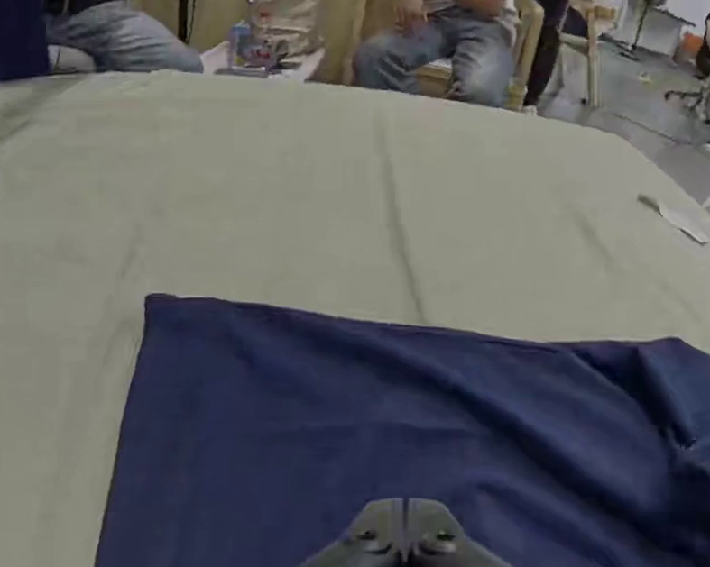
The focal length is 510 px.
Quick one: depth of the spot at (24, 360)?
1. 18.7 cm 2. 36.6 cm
2

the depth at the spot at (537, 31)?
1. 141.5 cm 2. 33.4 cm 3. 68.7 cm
1

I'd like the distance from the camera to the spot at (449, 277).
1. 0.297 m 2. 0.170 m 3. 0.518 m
3

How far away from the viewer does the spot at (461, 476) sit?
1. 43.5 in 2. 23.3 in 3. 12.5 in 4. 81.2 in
3

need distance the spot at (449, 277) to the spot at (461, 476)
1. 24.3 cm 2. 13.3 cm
1

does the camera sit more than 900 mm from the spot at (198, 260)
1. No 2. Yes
1

